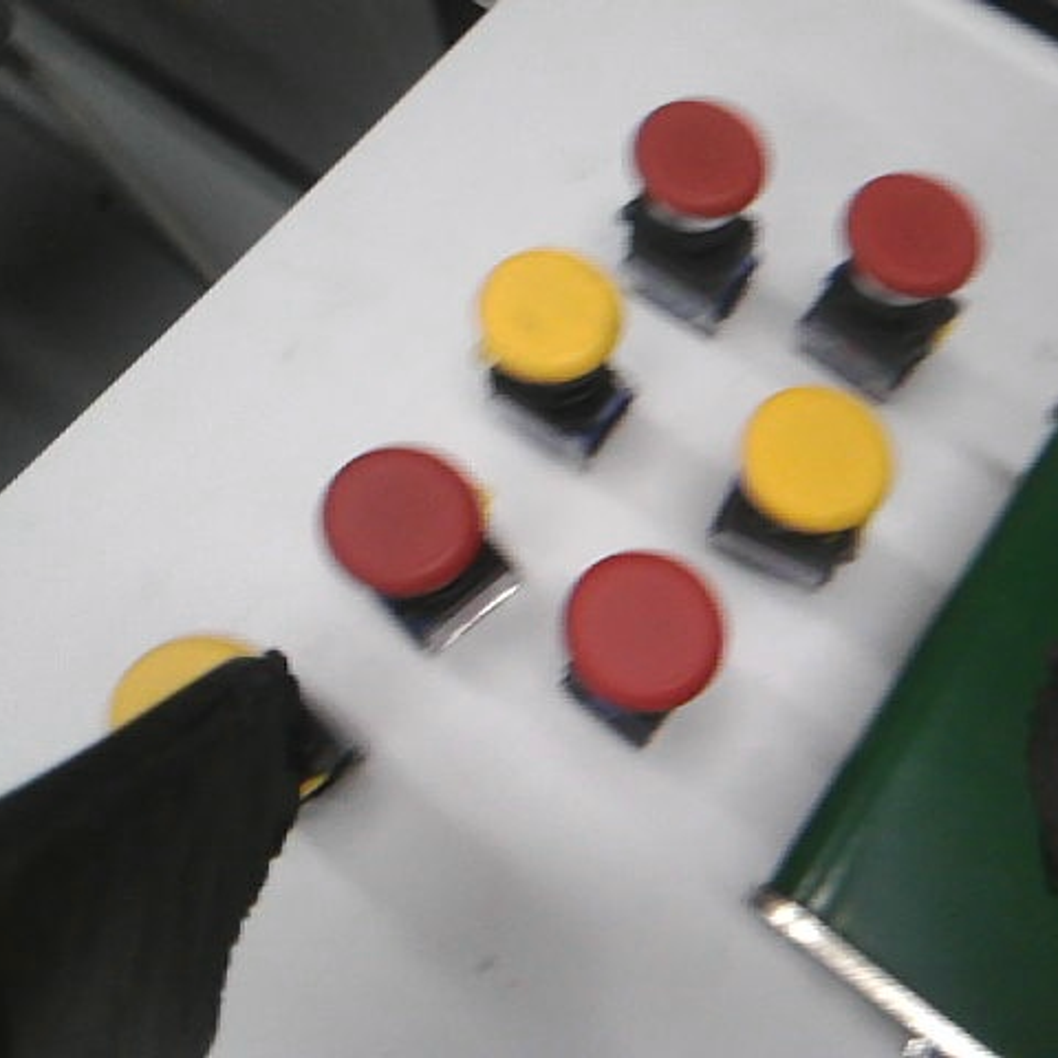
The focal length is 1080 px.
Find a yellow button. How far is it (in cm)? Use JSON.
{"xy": [549, 307], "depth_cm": 27.4}
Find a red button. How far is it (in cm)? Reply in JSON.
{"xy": [642, 627], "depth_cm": 24.7}
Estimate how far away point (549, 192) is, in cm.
37.0
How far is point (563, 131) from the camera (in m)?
0.38
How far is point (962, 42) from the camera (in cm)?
40.1
